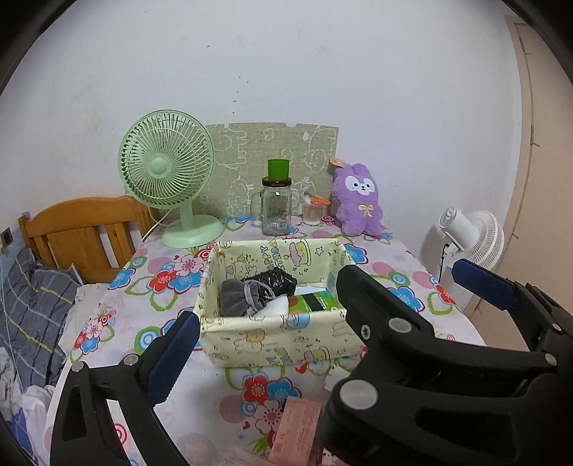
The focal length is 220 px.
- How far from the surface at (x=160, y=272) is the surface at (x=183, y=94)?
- 48.9 centimetres
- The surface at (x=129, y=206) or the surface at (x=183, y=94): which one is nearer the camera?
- the surface at (x=183, y=94)
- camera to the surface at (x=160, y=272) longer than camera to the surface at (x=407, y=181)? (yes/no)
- no
